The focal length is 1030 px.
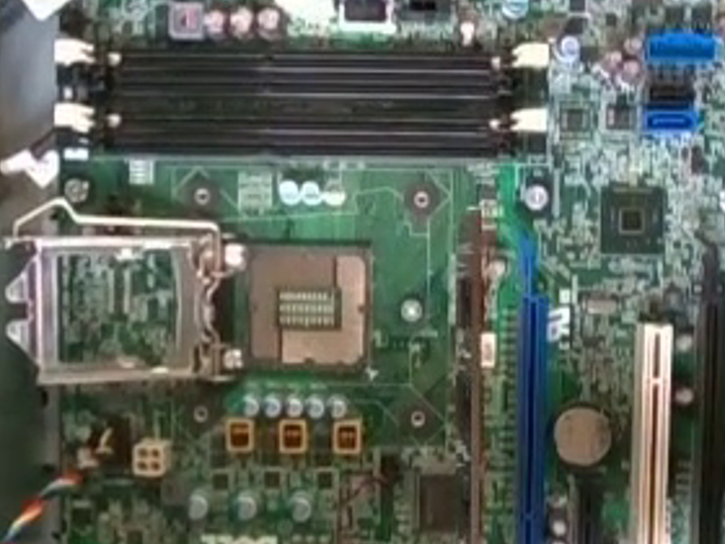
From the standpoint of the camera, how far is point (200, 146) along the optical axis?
349mm

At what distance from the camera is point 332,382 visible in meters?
0.35

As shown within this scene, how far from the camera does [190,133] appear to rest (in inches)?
13.73

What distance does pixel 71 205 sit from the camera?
35.4 cm

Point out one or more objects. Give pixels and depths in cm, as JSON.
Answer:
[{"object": "open motherboard", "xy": [345, 498], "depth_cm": 35.2}]

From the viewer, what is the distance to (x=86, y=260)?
1.161 feet

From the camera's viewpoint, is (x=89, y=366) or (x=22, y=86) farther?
(x=22, y=86)

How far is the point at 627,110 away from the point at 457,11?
66 mm

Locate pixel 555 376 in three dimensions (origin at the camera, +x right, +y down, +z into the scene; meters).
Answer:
(0.066, 0.036, 0.349)

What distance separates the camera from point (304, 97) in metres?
0.35

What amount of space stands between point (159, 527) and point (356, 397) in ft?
0.27

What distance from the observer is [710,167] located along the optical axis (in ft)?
1.13

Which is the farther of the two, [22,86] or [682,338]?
[22,86]

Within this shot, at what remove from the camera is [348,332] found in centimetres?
35.1

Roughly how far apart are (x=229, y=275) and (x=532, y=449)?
0.12 meters

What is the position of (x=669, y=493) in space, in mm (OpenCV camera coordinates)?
(106, 76, 346)

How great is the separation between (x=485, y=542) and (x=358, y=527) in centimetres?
4.4
